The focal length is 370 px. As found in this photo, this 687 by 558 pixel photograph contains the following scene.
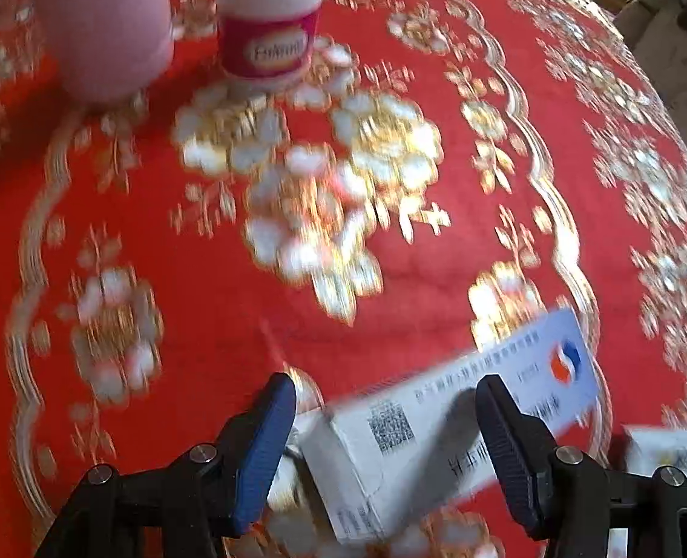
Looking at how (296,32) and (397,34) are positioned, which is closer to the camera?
(296,32)

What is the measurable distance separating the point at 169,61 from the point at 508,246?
204 millimetres

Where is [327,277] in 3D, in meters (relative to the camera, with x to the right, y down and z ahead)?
(-0.006, -0.001, 0.144)

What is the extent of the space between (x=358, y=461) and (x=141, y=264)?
10.9cm

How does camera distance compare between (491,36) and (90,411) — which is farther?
(491,36)

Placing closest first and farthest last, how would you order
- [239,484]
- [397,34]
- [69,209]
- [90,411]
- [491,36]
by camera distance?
[239,484], [90,411], [69,209], [397,34], [491,36]

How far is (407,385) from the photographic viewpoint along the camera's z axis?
0.116 metres

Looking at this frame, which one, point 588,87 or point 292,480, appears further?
point 588,87

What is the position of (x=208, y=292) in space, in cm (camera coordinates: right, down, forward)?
(-5.1, 0.5, 13.5)

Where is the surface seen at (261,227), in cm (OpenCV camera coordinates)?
(-3.3, -2.0, 14.6)

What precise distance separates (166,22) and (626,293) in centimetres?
29.2

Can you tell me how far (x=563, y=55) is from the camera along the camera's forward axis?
0.247m

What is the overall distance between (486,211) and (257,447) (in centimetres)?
14.4

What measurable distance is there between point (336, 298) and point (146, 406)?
0.274ft

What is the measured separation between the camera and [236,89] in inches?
6.60

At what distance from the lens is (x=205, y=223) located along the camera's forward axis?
5.64 inches

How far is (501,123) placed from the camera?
0.630 ft

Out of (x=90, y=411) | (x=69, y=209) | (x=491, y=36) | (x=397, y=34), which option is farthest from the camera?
(x=491, y=36)

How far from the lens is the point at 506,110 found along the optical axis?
0.198 meters

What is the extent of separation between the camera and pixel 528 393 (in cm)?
12.1

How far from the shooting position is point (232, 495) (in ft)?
0.218

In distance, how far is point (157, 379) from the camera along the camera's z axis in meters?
0.121

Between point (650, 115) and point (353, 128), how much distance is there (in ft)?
1.079
